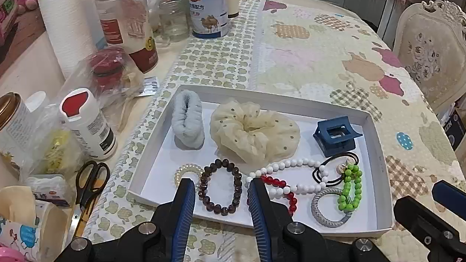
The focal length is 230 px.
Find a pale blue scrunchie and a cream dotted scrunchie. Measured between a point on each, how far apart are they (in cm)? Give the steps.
Pale blue scrunchie: pixel (187, 118), depth ≈ 31.5 cm
Cream dotted scrunchie: pixel (254, 133), depth ≈ 30.7 cm
Offset across the image ≈ 9.4 cm
Depth offset = 31.5 - 30.7 = 0.8 cm
Total distance = √(offset across the image² + depth offset²) = √(9.4² + 0.8²) = 9.4 cm
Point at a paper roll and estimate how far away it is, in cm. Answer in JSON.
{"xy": [68, 29], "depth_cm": 31.4}
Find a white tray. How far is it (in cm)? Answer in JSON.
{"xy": [381, 167], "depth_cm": 27.4}
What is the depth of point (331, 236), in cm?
23.9
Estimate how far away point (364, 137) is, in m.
0.338
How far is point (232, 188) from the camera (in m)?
0.288
